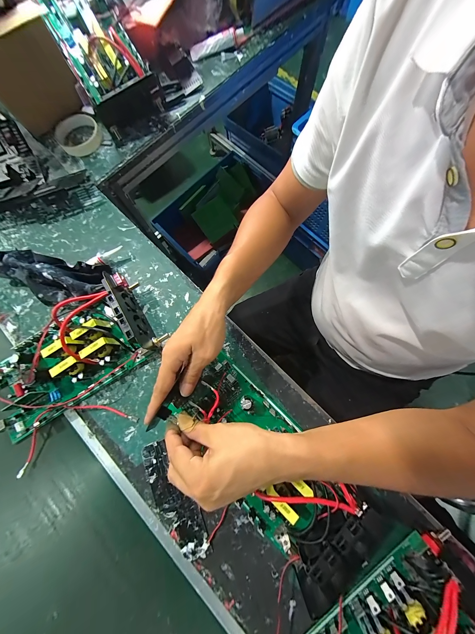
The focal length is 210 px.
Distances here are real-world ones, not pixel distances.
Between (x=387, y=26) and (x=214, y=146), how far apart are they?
1.396 m

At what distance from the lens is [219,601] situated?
0.276 meters

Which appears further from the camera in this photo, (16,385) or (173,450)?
(16,385)

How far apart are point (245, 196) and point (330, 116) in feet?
2.859

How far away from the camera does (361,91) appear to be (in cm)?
18.5

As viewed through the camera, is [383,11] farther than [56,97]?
No

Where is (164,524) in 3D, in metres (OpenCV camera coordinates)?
(-0.101, 0.289, 0.292)

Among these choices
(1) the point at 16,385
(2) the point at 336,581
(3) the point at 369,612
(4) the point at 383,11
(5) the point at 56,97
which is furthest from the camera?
(5) the point at 56,97

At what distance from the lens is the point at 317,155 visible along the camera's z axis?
247 millimetres

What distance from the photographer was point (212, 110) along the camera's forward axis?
48.3 cm

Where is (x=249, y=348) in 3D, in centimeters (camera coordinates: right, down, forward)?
(2.0, 5.2, 34.5)

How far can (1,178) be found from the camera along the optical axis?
391mm

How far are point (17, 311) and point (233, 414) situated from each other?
0.407 meters

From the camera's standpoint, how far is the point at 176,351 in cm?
23.6

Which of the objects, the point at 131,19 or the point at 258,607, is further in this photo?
the point at 131,19

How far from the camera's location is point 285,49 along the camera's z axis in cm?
51.5

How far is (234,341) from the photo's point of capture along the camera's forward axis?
0.345 m

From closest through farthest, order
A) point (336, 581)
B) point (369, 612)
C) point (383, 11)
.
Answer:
point (383, 11), point (336, 581), point (369, 612)

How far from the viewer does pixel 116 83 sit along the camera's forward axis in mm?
387

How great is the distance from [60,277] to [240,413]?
33.7 centimetres

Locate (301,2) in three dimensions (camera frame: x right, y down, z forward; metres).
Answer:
(0.150, -0.732, 0.488)

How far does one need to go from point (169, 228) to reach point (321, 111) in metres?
0.891

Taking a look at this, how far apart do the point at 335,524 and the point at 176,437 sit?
0.218 meters
